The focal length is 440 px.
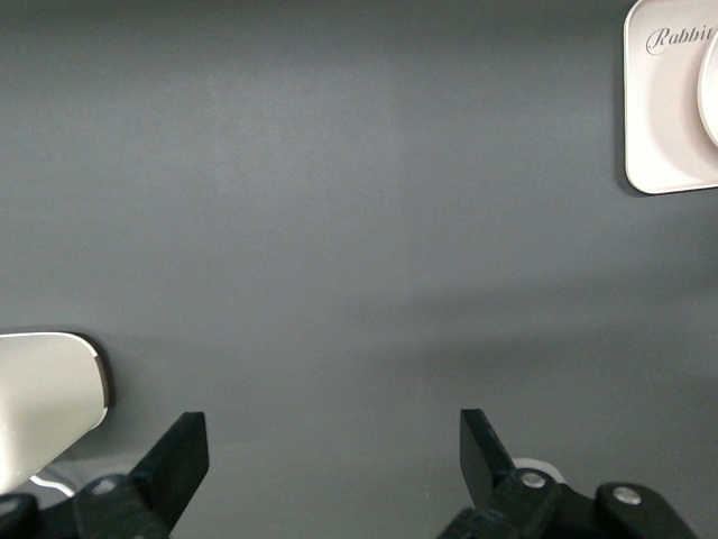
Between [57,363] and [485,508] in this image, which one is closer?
[485,508]

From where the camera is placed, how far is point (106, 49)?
0.501m

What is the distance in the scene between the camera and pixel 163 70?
19.85 inches

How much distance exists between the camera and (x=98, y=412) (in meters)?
0.548

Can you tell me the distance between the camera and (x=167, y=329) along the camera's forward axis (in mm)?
558

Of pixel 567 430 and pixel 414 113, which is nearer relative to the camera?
pixel 414 113

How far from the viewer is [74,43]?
0.500 meters

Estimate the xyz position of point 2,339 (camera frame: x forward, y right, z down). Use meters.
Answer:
(0.536, -0.447, 0.081)

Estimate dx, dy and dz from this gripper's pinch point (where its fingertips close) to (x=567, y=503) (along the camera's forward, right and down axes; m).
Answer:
(-0.062, 0.059, -0.008)

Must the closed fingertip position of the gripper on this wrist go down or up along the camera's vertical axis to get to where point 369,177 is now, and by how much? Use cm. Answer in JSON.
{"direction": "up", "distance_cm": 17.8}

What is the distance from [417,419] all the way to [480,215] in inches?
10.92

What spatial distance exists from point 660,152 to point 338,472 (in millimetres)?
573

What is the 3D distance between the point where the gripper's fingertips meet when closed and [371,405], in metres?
0.424

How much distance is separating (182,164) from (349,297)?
25.9cm

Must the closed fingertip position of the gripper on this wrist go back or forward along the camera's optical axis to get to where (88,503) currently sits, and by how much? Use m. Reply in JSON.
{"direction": "back", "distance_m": 0.064}

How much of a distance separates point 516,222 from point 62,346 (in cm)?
57.5

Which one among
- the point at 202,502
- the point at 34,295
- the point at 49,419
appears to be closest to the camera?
the point at 49,419

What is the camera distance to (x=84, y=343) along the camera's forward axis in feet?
1.795

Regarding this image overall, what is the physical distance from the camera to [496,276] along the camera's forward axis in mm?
542

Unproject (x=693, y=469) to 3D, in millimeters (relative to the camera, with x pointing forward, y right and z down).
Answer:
(584, 448, 264)

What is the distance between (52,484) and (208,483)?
0.209 meters

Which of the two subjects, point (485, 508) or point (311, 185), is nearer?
point (485, 508)

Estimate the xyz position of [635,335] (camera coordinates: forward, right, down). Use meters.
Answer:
(0.553, 0.350, 0.078)

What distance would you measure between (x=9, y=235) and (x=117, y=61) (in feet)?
0.838

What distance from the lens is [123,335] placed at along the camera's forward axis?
560 mm

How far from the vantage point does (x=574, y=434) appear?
0.577 m

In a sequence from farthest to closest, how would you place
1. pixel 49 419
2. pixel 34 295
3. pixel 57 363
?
pixel 34 295 → pixel 57 363 → pixel 49 419
